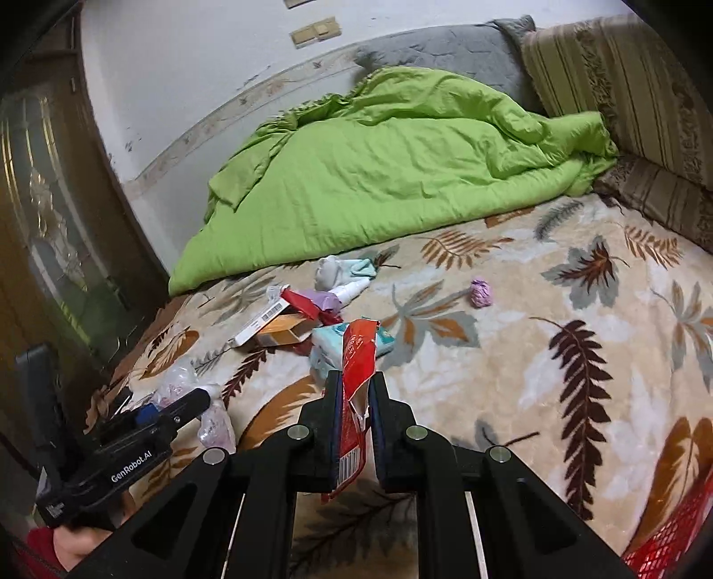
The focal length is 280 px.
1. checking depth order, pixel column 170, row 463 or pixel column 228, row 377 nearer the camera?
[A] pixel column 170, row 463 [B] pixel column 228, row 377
A
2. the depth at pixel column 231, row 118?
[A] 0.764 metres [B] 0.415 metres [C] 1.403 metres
A
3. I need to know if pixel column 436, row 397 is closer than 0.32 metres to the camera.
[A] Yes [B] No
A
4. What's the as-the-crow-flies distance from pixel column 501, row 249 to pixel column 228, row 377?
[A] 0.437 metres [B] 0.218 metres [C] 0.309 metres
A
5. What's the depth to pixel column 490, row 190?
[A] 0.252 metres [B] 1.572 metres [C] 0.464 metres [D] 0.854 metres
C
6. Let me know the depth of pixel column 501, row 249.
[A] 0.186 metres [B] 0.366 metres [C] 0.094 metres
B
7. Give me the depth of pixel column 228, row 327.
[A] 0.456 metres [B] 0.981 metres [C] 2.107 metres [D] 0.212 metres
A
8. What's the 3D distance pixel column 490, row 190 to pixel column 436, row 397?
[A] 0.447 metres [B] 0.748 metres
A
